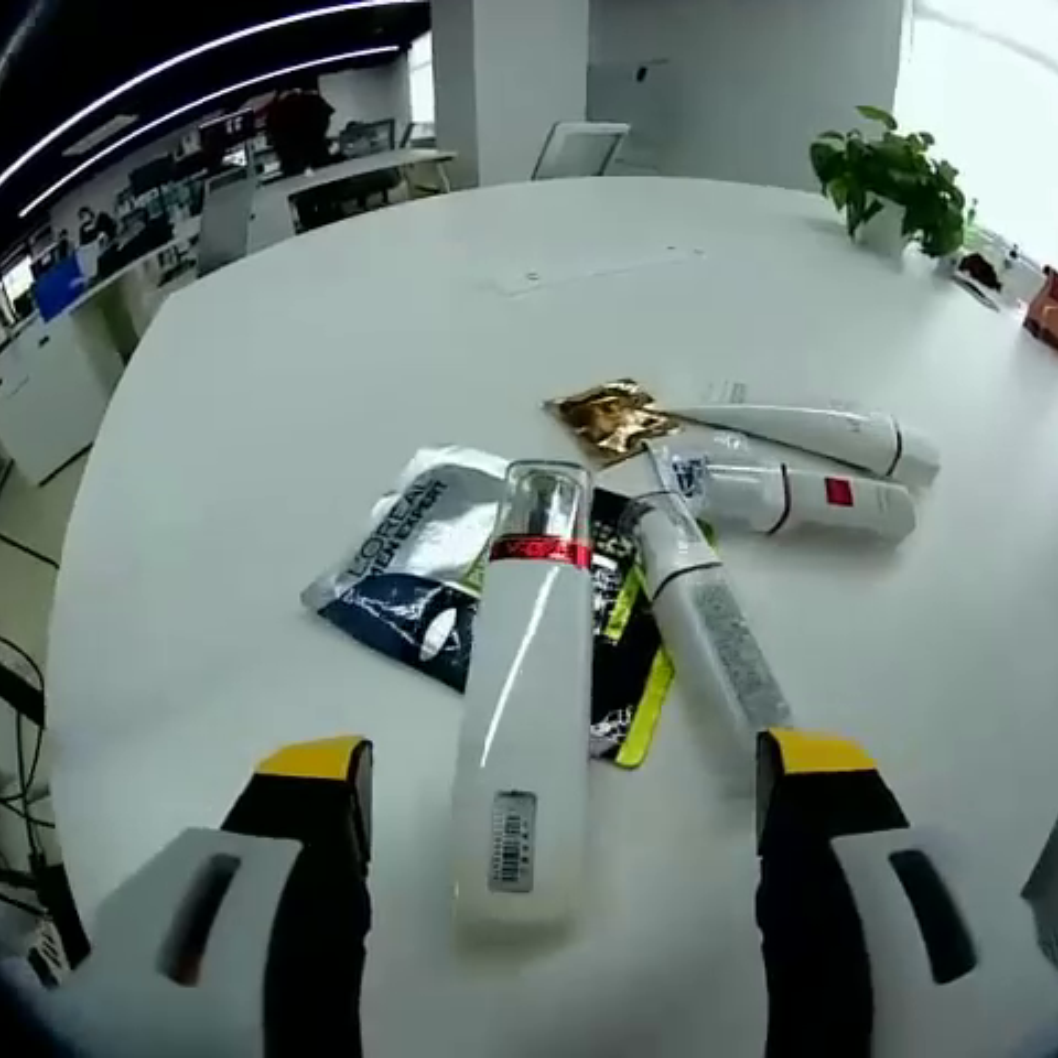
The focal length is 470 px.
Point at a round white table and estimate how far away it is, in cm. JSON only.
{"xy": [292, 353], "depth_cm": 34.0}
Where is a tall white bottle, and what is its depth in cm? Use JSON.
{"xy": [525, 684], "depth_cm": 13.5}
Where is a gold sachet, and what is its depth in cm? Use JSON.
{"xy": [611, 415], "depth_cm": 27.3}
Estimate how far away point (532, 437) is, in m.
0.26
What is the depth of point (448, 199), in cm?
70.4
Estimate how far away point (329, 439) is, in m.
0.27
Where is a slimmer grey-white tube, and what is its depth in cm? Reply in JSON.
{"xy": [706, 613], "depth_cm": 16.1}
